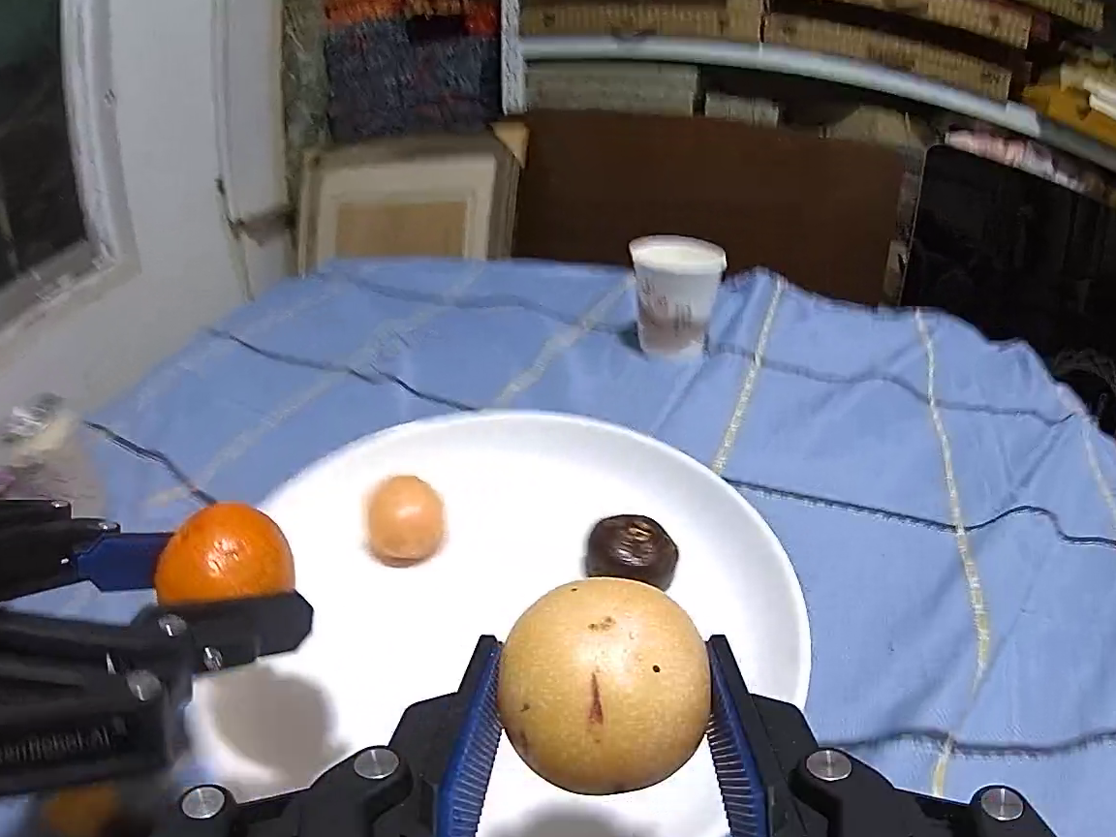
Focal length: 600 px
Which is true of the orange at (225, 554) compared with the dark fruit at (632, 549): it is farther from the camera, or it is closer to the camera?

closer

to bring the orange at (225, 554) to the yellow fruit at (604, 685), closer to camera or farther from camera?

closer

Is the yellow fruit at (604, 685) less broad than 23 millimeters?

no

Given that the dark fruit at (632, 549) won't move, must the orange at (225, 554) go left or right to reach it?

right

